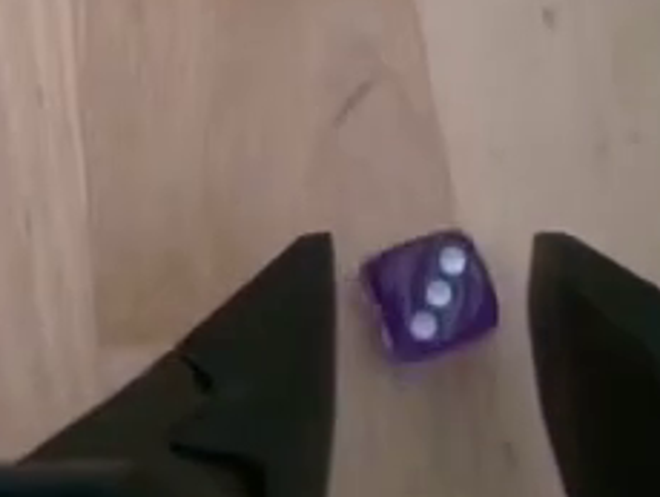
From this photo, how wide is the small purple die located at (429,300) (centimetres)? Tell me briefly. The small purple die located at (429,300) is approximately 1.5 cm in width.
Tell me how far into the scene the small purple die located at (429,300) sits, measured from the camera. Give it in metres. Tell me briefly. The range from the camera to the small purple die located at (429,300) is 0.115 m.
